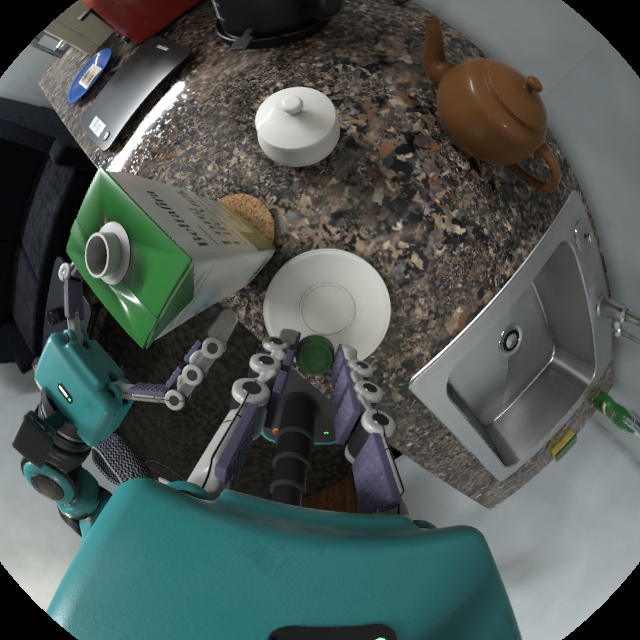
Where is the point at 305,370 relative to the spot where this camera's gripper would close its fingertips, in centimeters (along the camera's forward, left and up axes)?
(1.2, 0.7, -0.6)

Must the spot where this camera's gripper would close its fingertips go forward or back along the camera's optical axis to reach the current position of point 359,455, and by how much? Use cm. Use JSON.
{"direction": "back", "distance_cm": 6.0}

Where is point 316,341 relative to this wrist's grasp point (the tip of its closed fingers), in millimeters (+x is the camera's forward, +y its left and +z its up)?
(7, -1, 14)

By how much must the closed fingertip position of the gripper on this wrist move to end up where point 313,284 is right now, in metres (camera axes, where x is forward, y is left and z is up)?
(0.135, 0.004, 0.069)

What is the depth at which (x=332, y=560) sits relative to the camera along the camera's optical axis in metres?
0.026

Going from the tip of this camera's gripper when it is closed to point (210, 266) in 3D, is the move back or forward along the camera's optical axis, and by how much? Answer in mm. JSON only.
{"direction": "back", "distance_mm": 34}

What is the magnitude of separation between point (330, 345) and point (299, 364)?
24 mm

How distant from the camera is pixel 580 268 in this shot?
26.1cm

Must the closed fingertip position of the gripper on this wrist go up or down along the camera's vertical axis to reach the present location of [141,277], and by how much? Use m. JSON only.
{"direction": "up", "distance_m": 0.048}

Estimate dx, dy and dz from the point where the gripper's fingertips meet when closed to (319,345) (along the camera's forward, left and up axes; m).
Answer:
(0.007, -0.003, 0.011)

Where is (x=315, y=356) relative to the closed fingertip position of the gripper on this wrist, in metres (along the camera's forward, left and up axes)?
(0.010, 0.000, 0.004)

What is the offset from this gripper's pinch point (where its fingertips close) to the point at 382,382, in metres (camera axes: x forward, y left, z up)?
(0.181, -0.092, -0.061)

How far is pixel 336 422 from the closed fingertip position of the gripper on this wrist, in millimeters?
44

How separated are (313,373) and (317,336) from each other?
0.025 m

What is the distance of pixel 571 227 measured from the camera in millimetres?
240

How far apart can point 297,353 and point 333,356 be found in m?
0.024

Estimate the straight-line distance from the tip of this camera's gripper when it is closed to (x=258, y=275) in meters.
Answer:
0.177

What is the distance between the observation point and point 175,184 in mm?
249

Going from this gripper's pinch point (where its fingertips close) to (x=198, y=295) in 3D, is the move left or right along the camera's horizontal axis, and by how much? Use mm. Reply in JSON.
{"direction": "left", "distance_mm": 68}

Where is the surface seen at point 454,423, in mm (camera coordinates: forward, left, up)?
(352, -236, -181)
